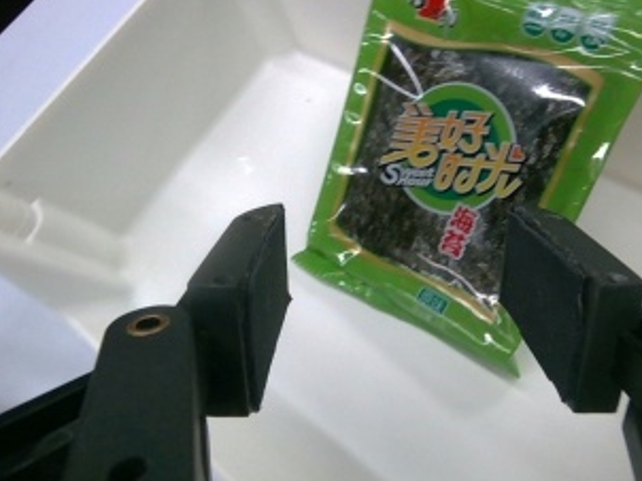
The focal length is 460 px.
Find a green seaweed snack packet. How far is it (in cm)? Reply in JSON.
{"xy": [509, 58], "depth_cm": 16.4}
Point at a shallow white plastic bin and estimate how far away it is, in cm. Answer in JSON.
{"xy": [164, 73], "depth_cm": 24.2}
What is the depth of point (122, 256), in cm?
25.7
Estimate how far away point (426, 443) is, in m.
0.19
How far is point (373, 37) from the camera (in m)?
0.19
